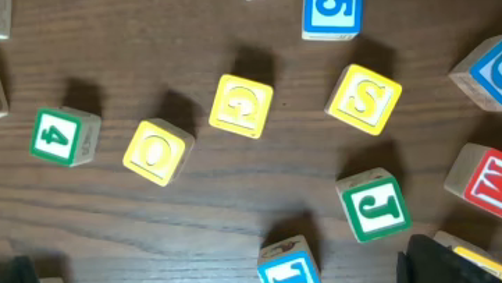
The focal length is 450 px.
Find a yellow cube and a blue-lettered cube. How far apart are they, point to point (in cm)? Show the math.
Yellow cube: at (366, 95), depth ≈ 24.2 cm
Blue-lettered cube: at (288, 268), depth ≈ 25.2 cm
Gap in the image plane ≈ 10.4 cm
Depth gap = 25.2 − 24.2 = 1.0 cm
Distance = √(gap in the image plane² + depth gap²) = √(10.4² + 1.0²) = 10.4 cm
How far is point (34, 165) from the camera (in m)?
0.308
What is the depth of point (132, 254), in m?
0.299
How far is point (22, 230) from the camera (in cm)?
31.2
